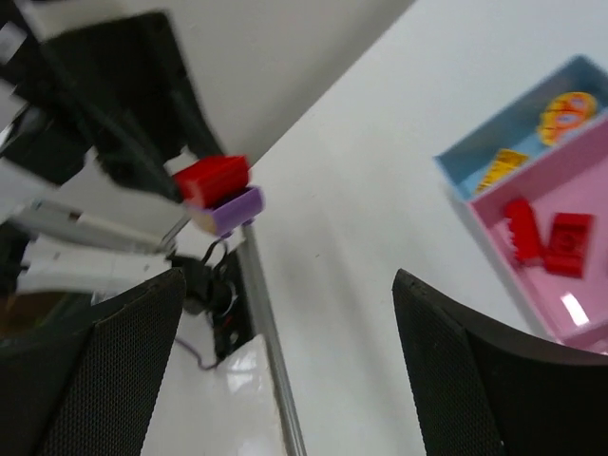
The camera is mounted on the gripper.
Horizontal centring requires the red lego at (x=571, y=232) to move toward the left.
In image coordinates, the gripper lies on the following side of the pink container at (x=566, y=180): left.
